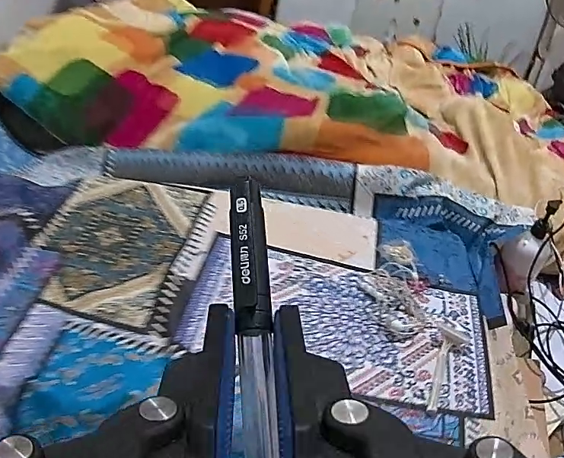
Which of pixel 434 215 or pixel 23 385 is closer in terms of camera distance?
pixel 23 385

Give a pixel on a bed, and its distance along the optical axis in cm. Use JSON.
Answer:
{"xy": [103, 260], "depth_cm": 47.5}

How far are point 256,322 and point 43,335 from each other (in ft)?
1.171

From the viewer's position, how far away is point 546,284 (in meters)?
0.689

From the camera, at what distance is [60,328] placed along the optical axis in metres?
0.398

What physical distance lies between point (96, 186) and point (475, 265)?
49.9 centimetres

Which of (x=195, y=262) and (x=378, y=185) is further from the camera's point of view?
(x=378, y=185)

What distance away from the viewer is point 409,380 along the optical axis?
418 millimetres

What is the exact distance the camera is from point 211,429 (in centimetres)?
7.5

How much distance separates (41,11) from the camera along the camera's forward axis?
1.705m

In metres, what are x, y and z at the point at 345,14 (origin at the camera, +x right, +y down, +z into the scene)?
(0.316, -1.017, 2.057)

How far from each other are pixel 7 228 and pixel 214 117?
378 millimetres

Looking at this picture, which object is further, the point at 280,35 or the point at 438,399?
the point at 280,35

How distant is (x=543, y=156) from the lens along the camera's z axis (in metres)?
0.844

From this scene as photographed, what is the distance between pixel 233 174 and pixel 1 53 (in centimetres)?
52.1

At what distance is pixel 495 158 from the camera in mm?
753

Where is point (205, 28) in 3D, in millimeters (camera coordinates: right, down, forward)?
(-176, -470, 1017)

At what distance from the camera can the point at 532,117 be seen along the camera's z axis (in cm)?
113.9

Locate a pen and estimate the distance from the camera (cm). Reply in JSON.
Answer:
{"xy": [253, 351], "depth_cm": 10.9}
